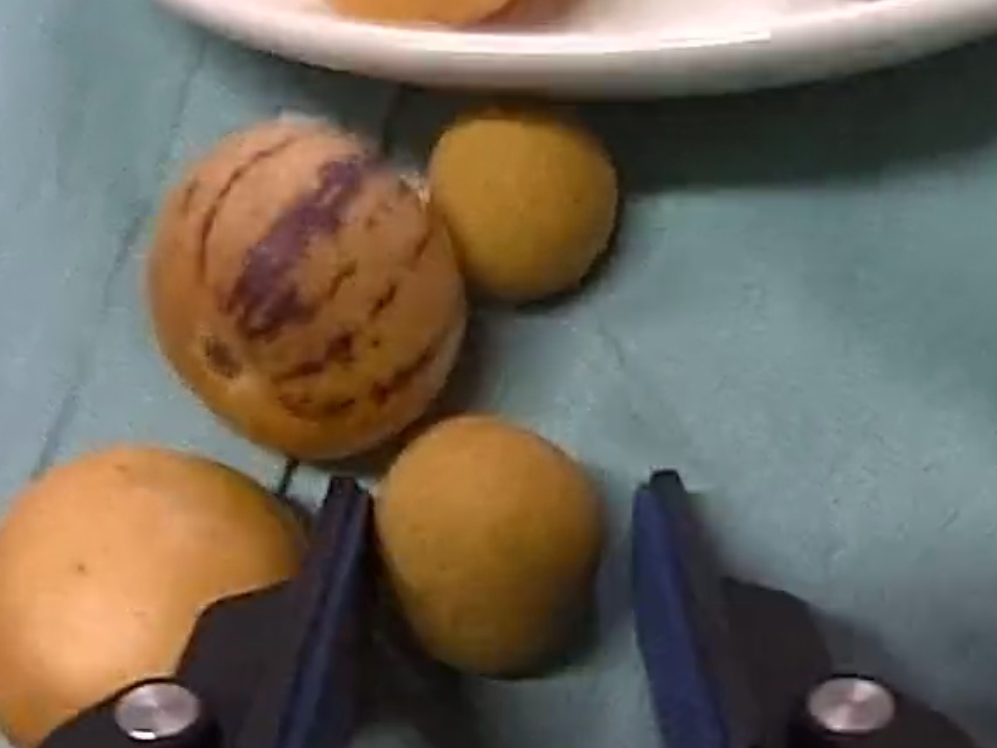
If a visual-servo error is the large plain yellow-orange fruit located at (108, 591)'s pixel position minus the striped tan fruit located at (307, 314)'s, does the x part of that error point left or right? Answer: left
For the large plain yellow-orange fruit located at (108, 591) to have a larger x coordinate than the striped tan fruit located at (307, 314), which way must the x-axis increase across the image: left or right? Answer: left
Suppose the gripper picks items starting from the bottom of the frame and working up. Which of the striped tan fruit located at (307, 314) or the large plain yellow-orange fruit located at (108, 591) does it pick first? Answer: the large plain yellow-orange fruit
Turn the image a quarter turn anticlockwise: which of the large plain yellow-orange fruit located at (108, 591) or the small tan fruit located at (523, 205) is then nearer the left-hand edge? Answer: the small tan fruit
